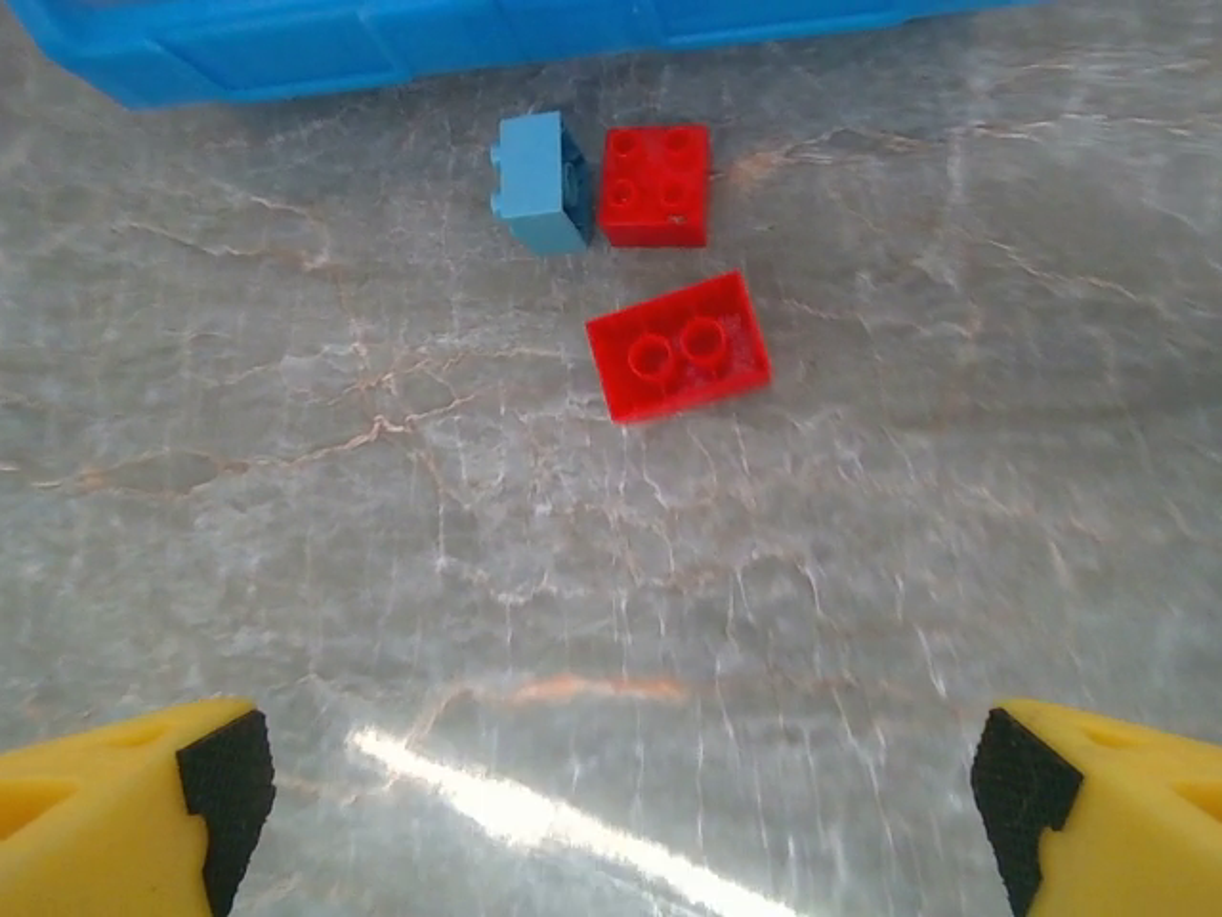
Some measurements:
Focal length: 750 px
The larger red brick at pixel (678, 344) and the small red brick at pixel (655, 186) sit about five centimetres from each other.
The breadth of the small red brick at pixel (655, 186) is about three centimetres.
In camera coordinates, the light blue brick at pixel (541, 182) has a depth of twenty-two centimetres.
